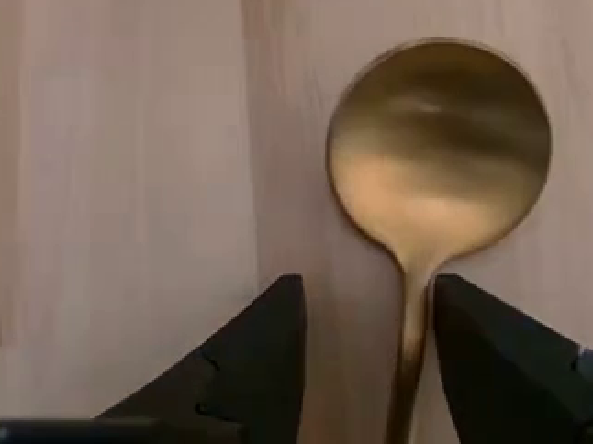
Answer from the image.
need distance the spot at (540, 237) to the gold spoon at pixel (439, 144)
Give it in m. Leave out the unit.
0.025

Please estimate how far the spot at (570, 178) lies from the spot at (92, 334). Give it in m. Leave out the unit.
0.087

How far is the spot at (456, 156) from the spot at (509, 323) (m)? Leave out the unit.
0.030

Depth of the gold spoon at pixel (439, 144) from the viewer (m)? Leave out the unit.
0.098

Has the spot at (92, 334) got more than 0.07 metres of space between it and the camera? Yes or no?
Yes

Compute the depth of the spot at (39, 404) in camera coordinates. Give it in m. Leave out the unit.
0.101

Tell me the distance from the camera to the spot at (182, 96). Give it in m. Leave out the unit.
0.108

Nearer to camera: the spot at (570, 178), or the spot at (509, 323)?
spot at (509, 323)

